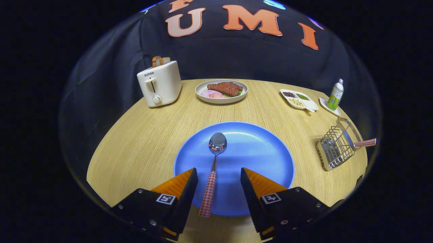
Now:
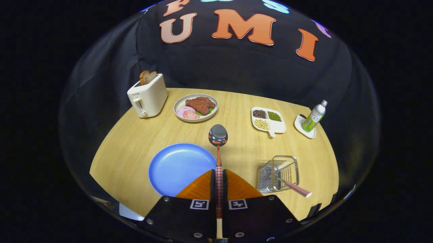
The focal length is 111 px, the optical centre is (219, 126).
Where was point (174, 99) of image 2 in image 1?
[190, 87]
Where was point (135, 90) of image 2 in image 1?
[148, 70]
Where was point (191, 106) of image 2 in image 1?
[215, 89]
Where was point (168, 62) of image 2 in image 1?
[177, 56]
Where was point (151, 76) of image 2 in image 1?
[165, 59]
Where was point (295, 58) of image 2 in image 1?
[302, 47]
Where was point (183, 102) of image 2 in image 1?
[204, 87]
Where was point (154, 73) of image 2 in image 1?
[168, 58]
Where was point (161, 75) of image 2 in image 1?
[175, 61]
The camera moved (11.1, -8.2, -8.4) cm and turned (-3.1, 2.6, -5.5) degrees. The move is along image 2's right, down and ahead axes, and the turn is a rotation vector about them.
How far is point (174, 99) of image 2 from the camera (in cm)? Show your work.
Same point in image 1: (190, 87)
Lens distortion: too large to triangulate
Depth ≈ 56.8 cm
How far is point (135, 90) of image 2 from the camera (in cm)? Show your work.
Same point in image 1: (148, 70)
Lens distortion: too large to triangulate
Depth ≈ 32.8 cm
